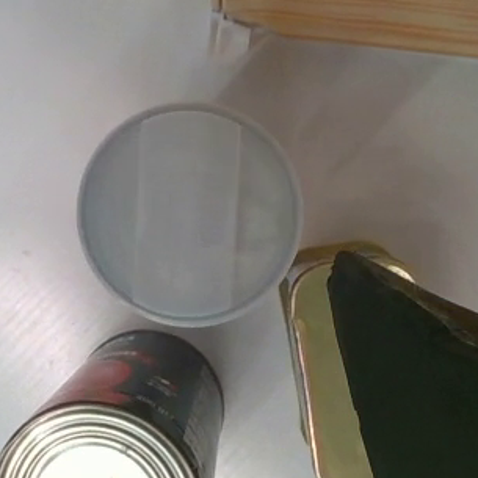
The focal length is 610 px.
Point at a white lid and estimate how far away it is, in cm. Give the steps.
Pixel: (190, 212)
Edge pixels: (79, 215), (301, 215)
Apparent span = 301 - 79 = 222 px
Actual span ~ 6.5 cm
Distance = focal length * actual span / apparent span = 610 * 6.5 / 222 = 17.9 cm
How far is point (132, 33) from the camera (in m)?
0.30
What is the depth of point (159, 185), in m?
0.18
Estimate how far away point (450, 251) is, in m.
0.28
